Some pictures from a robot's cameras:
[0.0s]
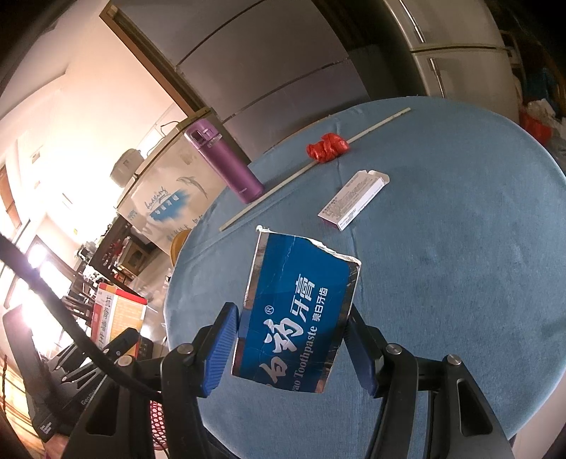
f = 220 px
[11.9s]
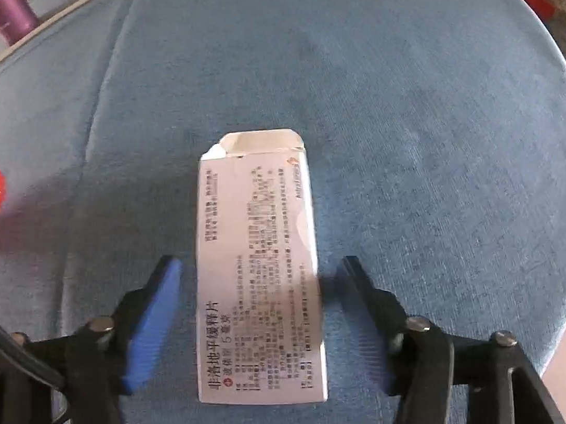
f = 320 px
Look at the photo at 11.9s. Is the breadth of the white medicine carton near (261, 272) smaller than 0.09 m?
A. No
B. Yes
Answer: B
